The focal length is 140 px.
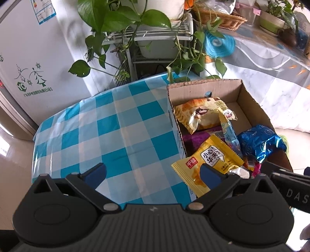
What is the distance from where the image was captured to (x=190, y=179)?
0.17 metres

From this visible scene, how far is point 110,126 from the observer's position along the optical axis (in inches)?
13.45

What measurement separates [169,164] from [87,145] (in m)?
0.19

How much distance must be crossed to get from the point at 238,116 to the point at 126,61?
529 millimetres

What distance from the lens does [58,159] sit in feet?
0.97

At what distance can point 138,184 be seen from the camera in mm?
254

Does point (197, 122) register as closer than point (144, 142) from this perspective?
Yes

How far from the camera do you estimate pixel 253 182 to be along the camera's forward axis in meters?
0.07

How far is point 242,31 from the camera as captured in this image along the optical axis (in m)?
0.35

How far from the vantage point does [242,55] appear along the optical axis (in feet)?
1.15

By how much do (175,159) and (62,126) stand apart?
1.066 feet

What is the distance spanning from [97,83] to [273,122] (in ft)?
2.70

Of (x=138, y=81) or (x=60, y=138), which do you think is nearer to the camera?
(x=60, y=138)

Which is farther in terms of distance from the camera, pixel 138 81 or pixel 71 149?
pixel 138 81

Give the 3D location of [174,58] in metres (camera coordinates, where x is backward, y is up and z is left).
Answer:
(-0.582, 0.323, -0.094)

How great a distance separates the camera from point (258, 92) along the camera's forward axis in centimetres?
44.8

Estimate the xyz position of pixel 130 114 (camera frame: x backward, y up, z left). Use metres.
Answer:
(-0.360, 0.041, 0.058)
